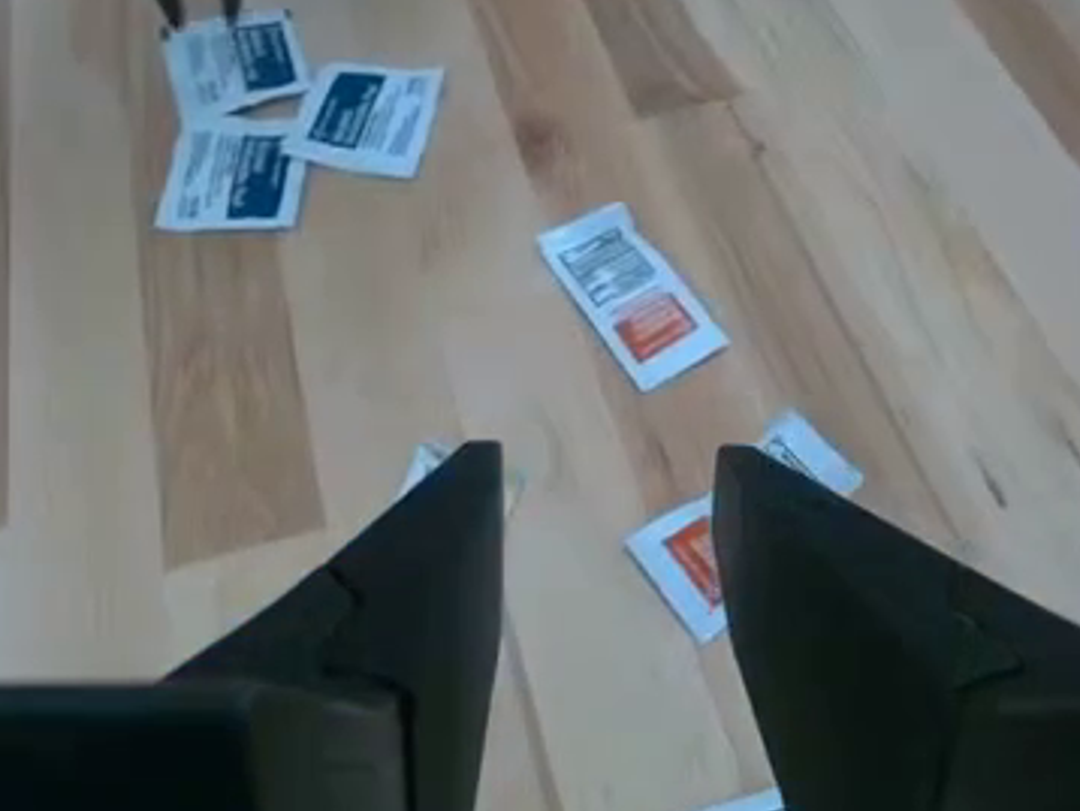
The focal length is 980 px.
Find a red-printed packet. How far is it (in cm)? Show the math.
Pixel: (641, 306)
Endpoints: (592, 321), (667, 265)
Size in pixels = √((667 − 592)² + (321 − 265)²) = 94 px
Real size ≈ 3.0 cm
Distance = focal length × real size / size in pixels = 980 × 3.0 / 94 = 31.3 cm
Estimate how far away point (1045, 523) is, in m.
0.263
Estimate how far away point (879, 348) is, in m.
0.293
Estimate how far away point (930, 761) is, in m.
0.061
